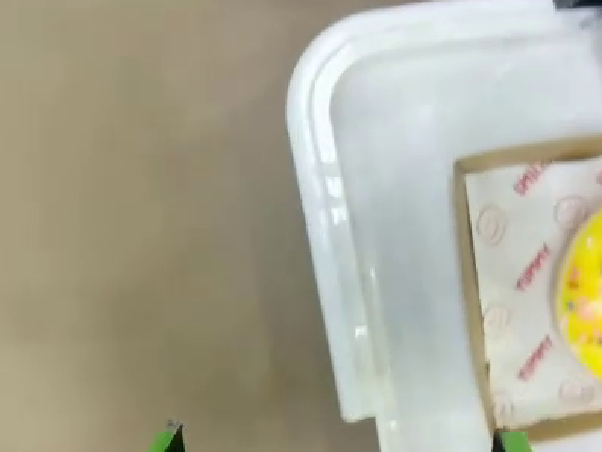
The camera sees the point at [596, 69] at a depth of 23.1 centimeters.
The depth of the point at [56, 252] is 28.7 centimeters.
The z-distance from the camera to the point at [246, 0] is 25.9 centimeters.
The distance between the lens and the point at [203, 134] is 26.9 centimeters.
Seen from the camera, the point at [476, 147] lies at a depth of 24.3 centimeters.
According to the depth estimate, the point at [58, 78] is 27.6 centimeters from the camera.
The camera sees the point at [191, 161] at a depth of 27.1 centimeters.
